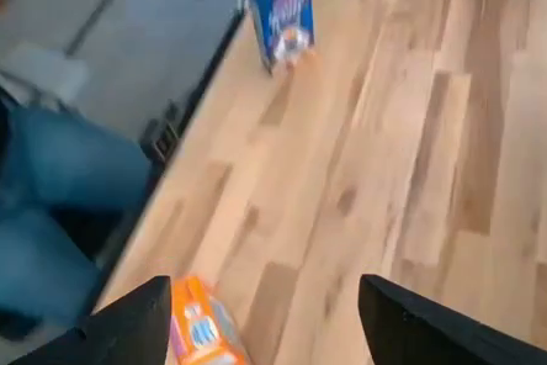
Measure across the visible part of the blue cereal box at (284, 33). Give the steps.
Physical span: about 8.0 cm
Endpoints: (257, 35), (313, 31)
Apparent span = sqrt((313 - 257)^2 + (35 - 31)^2) = 56 px
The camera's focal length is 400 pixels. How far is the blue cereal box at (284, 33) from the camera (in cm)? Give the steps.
Distance from the camera = focal length * physical span / apparent span = 400 * 8.0 / 56 = 57.1 cm
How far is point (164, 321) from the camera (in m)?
0.10
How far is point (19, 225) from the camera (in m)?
0.75
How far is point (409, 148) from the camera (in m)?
0.49
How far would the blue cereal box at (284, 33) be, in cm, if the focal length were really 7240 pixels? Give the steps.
Distance from the camera = focal length * physical span / apparent span = 7240 * 8.0 / 56 = 1034.3 cm
